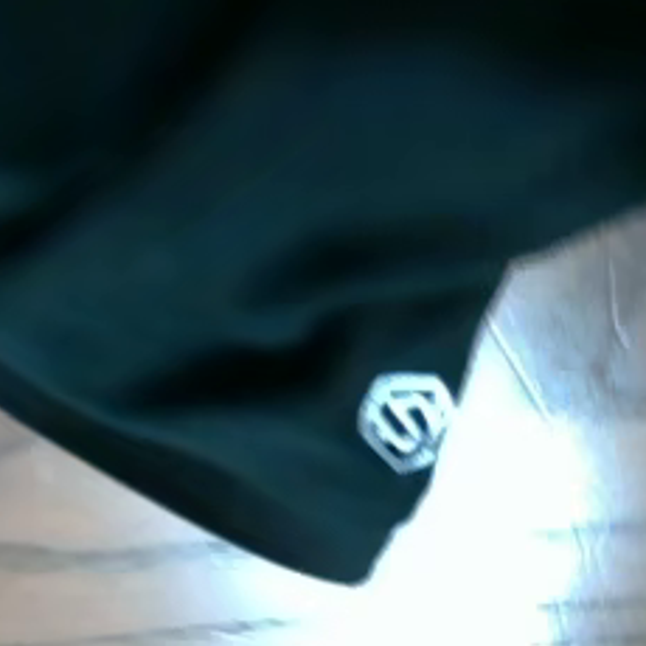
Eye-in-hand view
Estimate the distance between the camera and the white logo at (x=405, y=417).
roughly 15.7cm
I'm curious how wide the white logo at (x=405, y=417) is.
roughly 1.5cm
